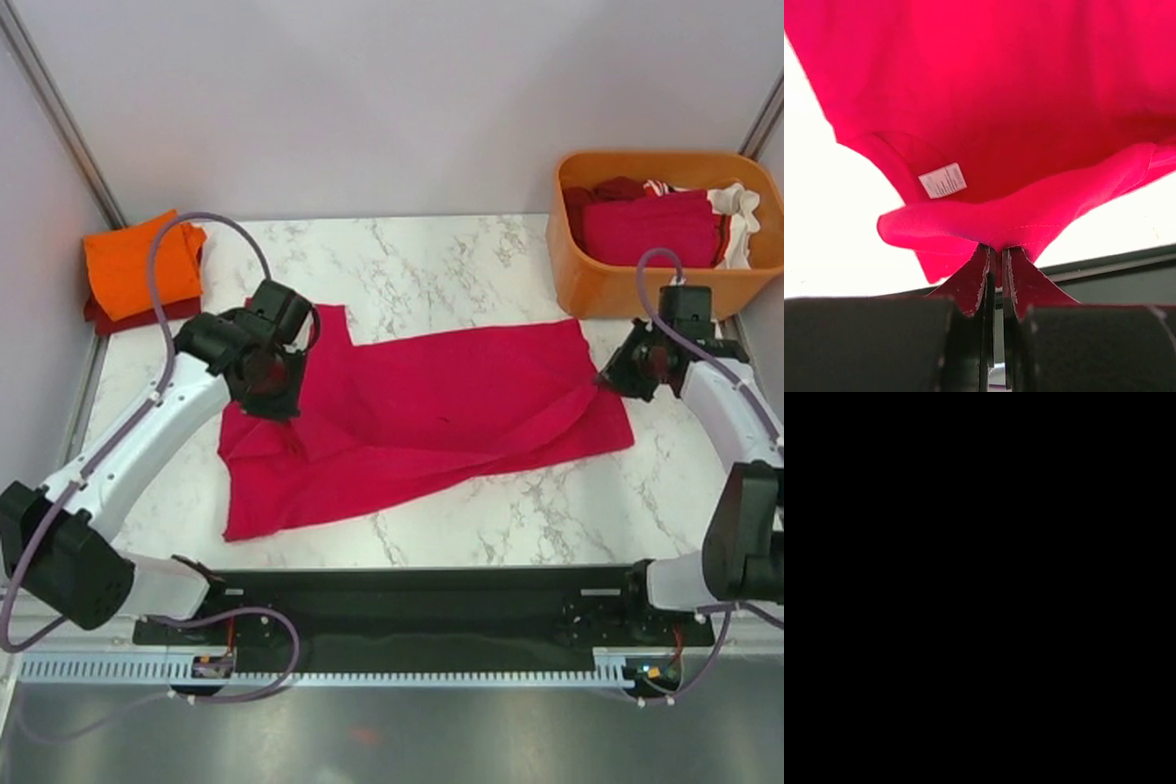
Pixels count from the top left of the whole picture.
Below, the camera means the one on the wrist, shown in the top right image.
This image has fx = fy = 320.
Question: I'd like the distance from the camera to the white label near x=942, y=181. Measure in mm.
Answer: approx. 307 millimeters

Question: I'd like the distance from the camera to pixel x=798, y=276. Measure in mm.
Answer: approx. 383 millimeters

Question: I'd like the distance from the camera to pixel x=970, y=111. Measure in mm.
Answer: approx. 275 millimeters

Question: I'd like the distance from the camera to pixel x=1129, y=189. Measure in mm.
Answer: approx. 295 millimeters

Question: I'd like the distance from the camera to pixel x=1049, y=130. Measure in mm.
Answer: approx. 275 millimeters

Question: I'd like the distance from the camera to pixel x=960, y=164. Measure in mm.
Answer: approx. 299 millimeters

